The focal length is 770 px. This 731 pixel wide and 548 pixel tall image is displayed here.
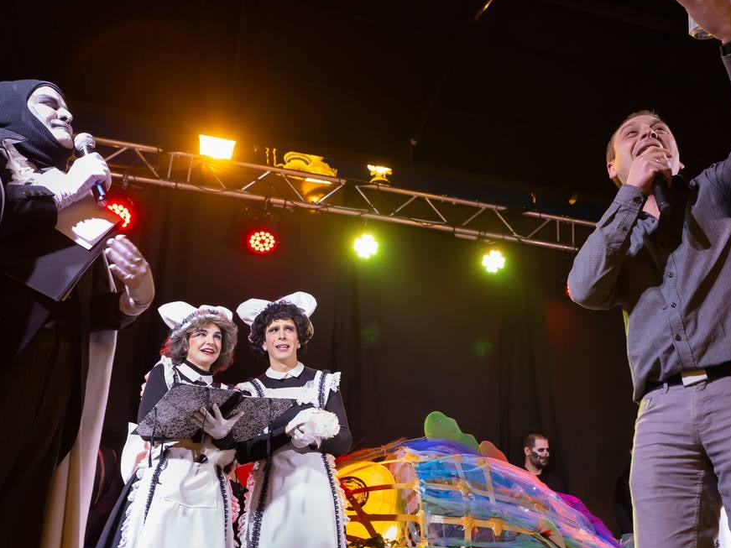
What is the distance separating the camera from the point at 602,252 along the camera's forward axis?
2.14 m

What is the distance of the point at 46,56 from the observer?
640cm

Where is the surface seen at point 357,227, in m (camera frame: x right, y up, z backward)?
(-0.06, 0.42, -7.05)

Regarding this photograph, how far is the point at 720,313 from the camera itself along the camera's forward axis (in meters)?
1.90

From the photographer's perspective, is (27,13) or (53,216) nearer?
(53,216)

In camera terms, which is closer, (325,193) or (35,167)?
(35,167)

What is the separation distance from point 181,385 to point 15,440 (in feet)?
6.26

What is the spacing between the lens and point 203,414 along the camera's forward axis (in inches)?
139

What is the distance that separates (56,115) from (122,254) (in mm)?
401

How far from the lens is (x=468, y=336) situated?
718 cm

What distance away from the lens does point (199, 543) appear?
3361 millimetres

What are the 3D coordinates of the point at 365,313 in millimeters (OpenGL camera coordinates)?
(5, -353, -6897)

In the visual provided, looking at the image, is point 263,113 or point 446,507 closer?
point 446,507

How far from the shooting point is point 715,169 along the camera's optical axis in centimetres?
213

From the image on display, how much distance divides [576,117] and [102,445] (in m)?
4.68

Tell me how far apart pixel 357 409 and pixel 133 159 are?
2.84m

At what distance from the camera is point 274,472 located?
3.86 metres

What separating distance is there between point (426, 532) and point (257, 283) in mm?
2722

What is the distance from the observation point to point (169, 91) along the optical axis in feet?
22.0

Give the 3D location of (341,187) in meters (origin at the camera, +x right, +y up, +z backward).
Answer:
(-0.21, 0.77, -6.93)

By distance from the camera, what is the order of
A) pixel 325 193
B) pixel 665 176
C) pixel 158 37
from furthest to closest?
pixel 325 193 > pixel 158 37 > pixel 665 176

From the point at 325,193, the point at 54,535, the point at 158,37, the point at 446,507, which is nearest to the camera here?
the point at 54,535

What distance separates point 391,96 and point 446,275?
177 centimetres
